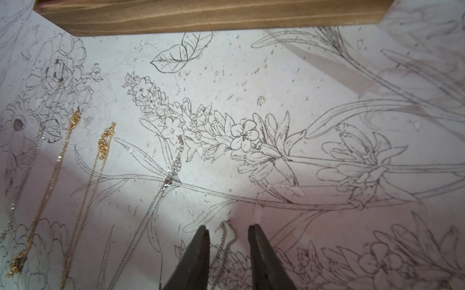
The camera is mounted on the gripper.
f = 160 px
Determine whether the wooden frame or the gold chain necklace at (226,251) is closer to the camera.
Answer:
The gold chain necklace.
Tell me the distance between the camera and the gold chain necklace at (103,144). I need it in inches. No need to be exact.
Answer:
6 inches.
